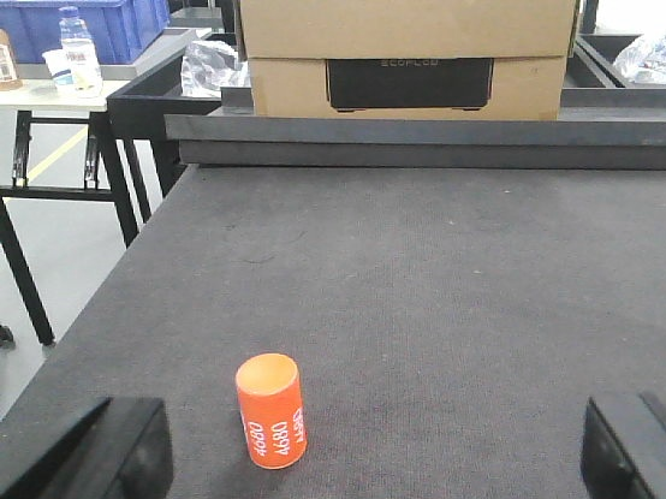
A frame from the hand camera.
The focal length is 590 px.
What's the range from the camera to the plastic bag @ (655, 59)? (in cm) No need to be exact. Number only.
154
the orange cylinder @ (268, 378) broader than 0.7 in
Yep
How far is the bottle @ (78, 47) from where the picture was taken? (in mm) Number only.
1304
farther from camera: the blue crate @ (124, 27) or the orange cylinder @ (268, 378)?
blue crate
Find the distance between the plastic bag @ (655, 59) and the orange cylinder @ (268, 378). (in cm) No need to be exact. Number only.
150
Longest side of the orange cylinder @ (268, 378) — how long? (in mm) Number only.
89
